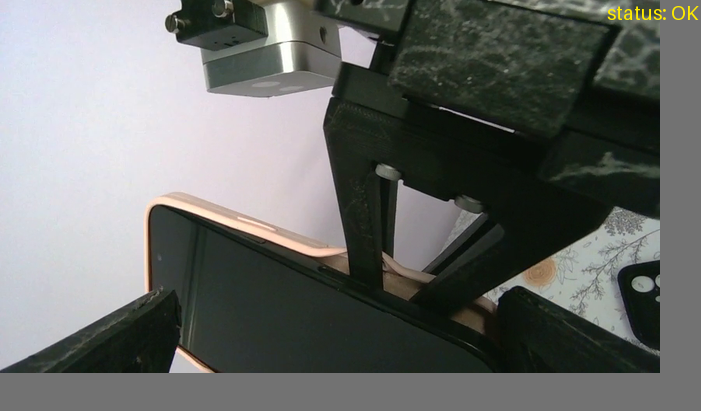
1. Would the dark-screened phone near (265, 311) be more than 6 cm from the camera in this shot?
yes
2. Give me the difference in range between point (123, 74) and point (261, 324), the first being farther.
About 23.5 cm further away.
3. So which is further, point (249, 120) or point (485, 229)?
Probably point (249, 120).
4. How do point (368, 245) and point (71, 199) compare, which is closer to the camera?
It looks like point (368, 245) is nearer.
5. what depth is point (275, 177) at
The camera is 43.3 cm from point (275, 177).
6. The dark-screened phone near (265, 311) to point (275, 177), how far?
Estimated: 32.0 cm.
